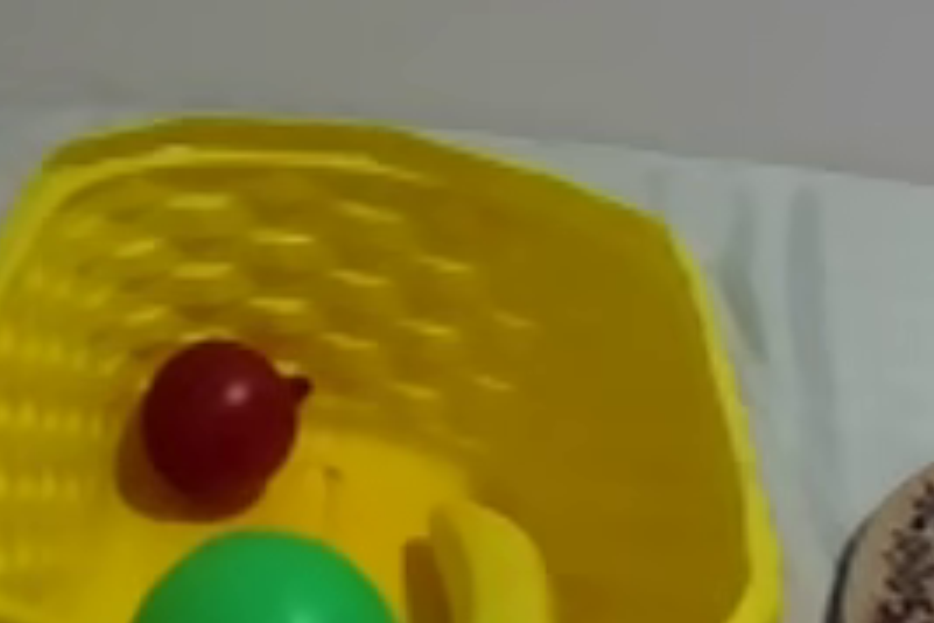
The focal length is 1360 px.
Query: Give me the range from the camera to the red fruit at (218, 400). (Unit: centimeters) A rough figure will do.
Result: That's 39 cm.
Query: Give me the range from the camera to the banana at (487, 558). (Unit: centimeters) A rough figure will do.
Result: That's 37 cm.
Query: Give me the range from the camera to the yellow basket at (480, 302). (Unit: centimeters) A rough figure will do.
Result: That's 42 cm.
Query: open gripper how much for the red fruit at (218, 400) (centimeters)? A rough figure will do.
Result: Somewhere near 5 cm.
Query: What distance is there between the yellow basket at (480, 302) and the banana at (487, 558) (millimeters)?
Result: It's about 89 mm.
